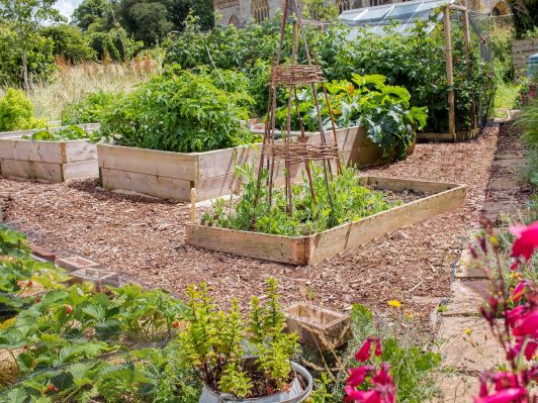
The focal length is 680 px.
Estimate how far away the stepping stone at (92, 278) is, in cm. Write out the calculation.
Edges: (69, 276), (120, 281)
True span ≈ 25.6 cm
Span in pixels = sqrt((120 - 69)^2 + (281 - 276)^2) = 51 px
Distance from the camera = focal length * true span / span in pixels = 680 * 25.6 / 51 = 341.3 cm
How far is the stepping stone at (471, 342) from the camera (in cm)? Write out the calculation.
Edges: (439, 350), (503, 350)
True span ≈ 23.8 cm
Span in pixels = 503 - 439 = 64 px
Distance from the camera = focal length * true span / span in pixels = 680 * 23.8 / 64 = 252.9 cm
